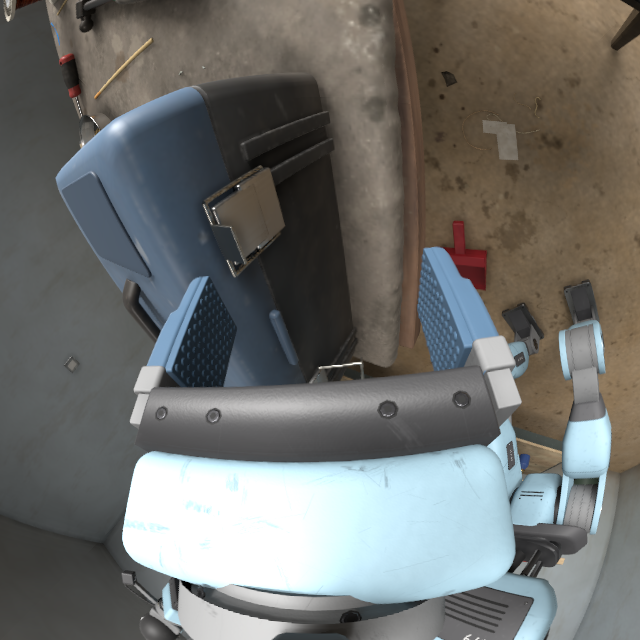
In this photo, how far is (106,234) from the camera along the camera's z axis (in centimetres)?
15.3

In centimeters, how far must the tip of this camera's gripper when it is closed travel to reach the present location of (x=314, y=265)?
13.0

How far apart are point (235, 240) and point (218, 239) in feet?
0.048

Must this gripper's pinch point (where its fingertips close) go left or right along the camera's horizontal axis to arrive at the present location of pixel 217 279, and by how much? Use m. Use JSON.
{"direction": "left", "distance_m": 0.060}

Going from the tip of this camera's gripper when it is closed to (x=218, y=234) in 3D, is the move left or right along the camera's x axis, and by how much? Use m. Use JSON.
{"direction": "left", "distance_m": 0.053}

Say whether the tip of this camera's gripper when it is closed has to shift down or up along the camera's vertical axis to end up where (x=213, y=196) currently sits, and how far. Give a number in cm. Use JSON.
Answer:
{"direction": "up", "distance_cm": 5.1}

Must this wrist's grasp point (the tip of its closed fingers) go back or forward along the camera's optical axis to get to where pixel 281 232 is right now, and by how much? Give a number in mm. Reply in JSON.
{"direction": "forward", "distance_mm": 67}

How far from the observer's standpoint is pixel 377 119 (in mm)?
184

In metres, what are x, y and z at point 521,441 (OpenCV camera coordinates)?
(1.175, 0.709, 1.257)

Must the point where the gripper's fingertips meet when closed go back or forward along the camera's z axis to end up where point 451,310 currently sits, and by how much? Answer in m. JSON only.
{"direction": "back", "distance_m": 0.045}

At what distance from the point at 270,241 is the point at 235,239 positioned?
50 mm

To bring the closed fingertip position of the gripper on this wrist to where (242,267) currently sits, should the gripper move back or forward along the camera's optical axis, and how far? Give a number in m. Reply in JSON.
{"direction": "forward", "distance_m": 0.037}

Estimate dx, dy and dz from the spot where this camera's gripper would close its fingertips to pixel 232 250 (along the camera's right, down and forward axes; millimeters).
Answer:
(-46, -24, 13)

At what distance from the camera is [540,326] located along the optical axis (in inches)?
39.37

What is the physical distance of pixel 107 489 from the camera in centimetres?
159.6

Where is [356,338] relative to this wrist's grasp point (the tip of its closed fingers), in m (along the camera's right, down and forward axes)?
(0.054, 0.040, 0.278)

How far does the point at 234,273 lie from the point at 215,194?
0.049 meters

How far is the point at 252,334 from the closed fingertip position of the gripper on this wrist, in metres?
0.091

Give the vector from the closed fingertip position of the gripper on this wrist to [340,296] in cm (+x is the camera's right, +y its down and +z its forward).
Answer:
(2.5, -1.4, 19.9)

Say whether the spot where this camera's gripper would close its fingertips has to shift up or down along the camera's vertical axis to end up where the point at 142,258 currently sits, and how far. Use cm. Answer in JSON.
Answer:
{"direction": "up", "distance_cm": 2.4}
